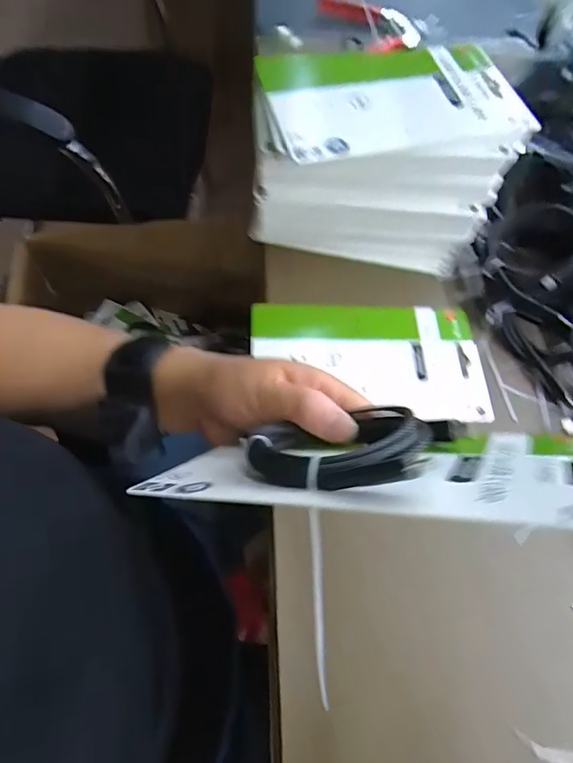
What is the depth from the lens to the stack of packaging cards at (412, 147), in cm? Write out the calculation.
Edges: (254, 128), (539, 128)
Real size across the view ≈ 23.2 cm
Size in pixels = 539 - 254 = 285 px
Focal length ≈ 450 px
Depth = focal length × real size / size in pixels = 450 × 23.2 / 285 = 36.6 cm
